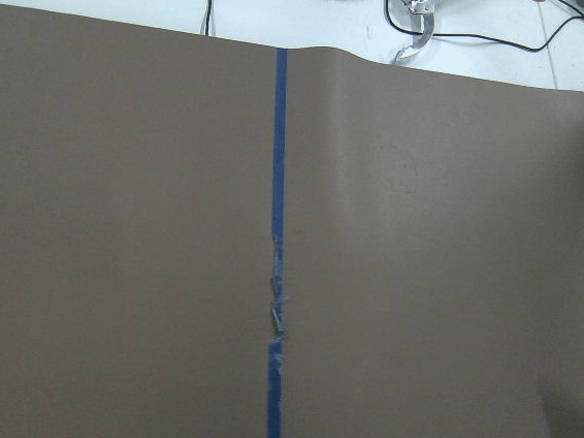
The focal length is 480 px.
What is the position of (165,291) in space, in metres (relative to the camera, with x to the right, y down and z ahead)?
(-0.098, 0.056, 0.371)

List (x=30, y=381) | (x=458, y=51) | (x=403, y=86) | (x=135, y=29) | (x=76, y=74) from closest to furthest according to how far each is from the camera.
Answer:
(x=30, y=381) → (x=76, y=74) → (x=135, y=29) → (x=403, y=86) → (x=458, y=51)

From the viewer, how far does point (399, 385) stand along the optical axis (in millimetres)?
376

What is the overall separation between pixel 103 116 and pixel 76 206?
0.085 metres

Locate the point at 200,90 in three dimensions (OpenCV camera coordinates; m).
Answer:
(-0.084, -0.118, 0.442)

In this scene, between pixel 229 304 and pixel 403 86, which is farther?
pixel 403 86

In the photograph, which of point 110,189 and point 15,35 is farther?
point 15,35

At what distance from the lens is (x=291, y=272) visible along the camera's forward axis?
39.4 centimetres

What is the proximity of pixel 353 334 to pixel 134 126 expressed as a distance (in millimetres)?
256

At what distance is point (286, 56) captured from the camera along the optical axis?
0.473m

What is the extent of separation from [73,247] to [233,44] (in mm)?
241

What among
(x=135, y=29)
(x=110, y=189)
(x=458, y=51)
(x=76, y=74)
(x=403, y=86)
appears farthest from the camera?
(x=458, y=51)

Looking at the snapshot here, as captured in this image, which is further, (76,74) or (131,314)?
(76,74)

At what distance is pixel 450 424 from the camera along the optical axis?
372 millimetres

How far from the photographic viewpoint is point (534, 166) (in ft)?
1.577

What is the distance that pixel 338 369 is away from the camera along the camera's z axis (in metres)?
0.372

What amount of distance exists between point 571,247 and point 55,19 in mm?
525

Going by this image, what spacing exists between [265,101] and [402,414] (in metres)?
0.295

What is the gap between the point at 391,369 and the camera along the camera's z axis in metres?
0.380

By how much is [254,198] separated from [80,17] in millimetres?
239

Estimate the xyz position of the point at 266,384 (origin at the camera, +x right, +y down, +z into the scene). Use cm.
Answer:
(-1.9, 12.5, 35.9)

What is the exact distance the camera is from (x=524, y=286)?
0.429 m

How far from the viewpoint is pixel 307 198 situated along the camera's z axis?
1.384 ft
